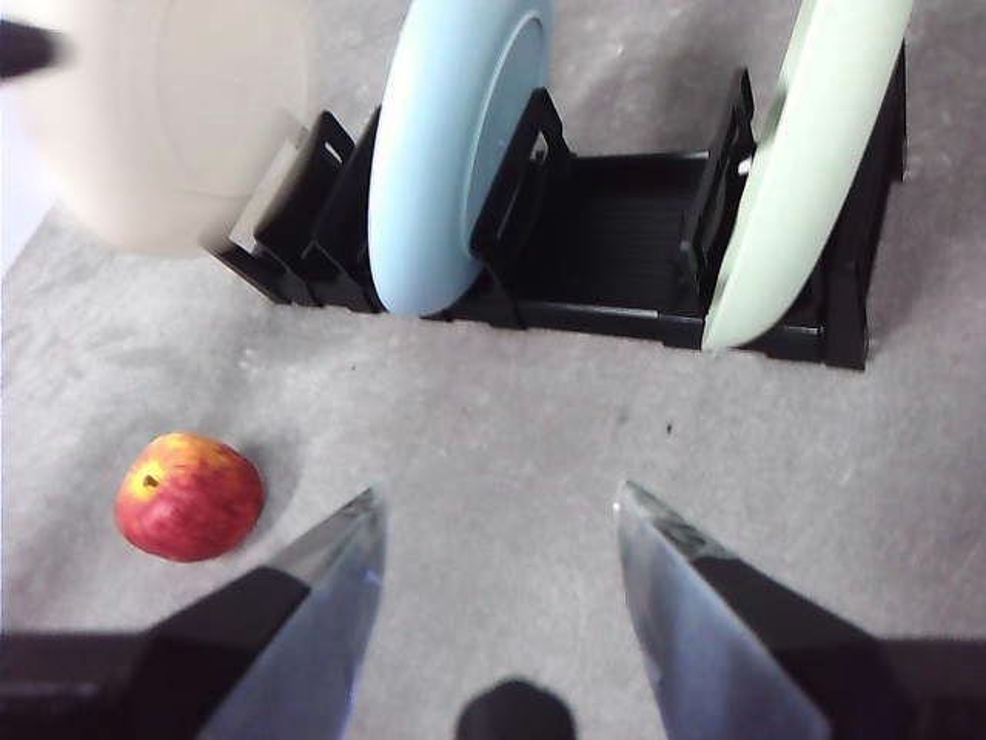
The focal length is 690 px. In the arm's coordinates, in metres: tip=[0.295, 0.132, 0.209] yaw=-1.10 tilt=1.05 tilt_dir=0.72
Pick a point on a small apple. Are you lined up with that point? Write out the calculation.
Small apple: at (190, 495)
Going straight down, the gripper lands at: (694, 695)
Offset right in the picture ≈ -0.247 m
Offset up in the picture ≈ 0.109 m
Picture right, in the arm's axes = (cos(yaw), sin(yaw)) = (cos(-1.10), sin(-1.10)) = (0.454, -0.891)
Picture up, in the arm's axes = (-sin(yaw), cos(yaw)) = (0.891, 0.454)
Move = offset right * picture right + offset up * picture up = -0.247 * (0.454, -0.891) + 0.109 * (0.891, 0.454) = (-0.015, 0.270) m
Target = tip + move = (0.295, 0.132) + (-0.015, 0.270) = (0.280, 0.402) m
Length of the move = sqrt((-0.015)^2 + 0.270^2) = 0.270 m
Lined up (within 0.02 m)? 0.270 >= 0.02, so no
